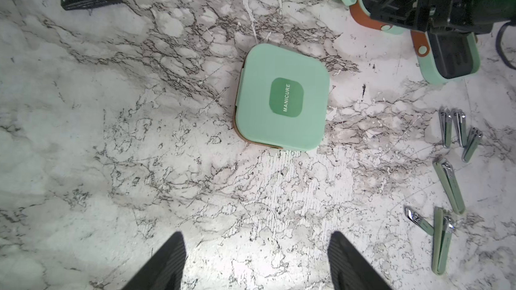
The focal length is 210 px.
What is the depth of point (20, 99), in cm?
19.4
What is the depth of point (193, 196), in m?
0.222
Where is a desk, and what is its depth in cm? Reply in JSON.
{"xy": [80, 161], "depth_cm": 20.0}
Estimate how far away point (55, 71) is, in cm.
20.2
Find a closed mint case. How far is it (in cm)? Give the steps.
Position in the image: (282, 98)
Edge pixels: (274, 146), (292, 51)
Size in the image = √((292 - 274)² + (146 - 51)²) = 97 px
Physical size ≈ 10.5 cm
Depth = focal length × physical size / size in the image = 210 × 10.5 / 97 = 22.7 cm
